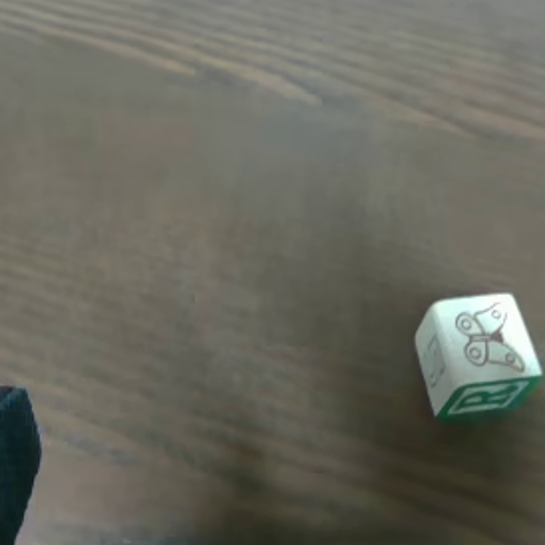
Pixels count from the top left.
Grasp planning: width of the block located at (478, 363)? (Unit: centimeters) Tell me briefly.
Probably around 3.6 cm.
